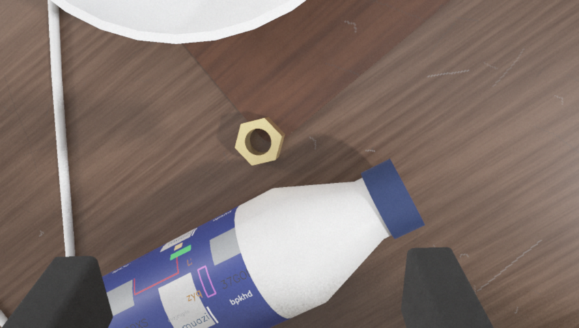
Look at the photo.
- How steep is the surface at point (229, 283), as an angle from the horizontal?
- Approx. 9 deg.
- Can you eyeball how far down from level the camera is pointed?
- Approx. 78 deg.
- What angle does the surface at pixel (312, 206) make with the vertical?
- Approx. 39 deg.
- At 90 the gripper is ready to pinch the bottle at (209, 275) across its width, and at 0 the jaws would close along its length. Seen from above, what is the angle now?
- Approx. 27 deg.
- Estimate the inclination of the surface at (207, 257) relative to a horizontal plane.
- Approx. 39 deg.
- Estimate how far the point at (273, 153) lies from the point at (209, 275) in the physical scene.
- Approx. 6 cm.
